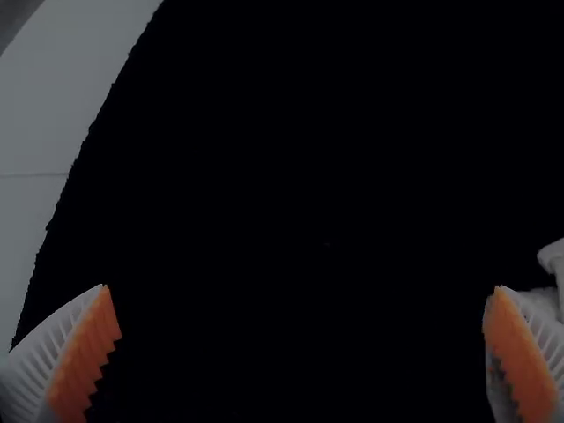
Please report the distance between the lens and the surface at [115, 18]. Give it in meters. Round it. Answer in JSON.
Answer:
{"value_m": 0.39}
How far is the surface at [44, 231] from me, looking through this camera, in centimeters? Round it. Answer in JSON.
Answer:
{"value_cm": 25}
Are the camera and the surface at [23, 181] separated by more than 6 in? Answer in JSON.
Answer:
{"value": true}
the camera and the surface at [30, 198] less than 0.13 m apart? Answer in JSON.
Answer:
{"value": false}
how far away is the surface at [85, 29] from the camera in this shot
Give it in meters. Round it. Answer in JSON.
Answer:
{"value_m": 0.38}
